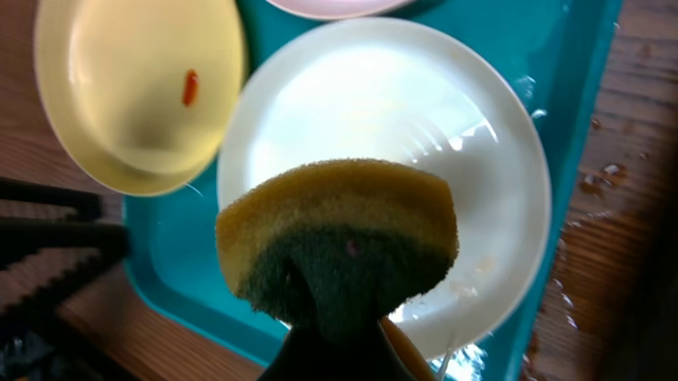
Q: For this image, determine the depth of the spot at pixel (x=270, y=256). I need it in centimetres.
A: 7.5 centimetres
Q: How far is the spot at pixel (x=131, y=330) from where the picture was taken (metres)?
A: 0.327 metres
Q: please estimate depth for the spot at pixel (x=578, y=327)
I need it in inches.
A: 6.5 inches
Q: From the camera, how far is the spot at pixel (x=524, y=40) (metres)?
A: 0.160 metres
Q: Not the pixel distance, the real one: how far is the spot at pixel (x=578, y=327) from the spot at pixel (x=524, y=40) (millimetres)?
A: 140 millimetres
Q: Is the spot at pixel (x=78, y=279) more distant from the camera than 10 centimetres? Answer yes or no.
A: Yes
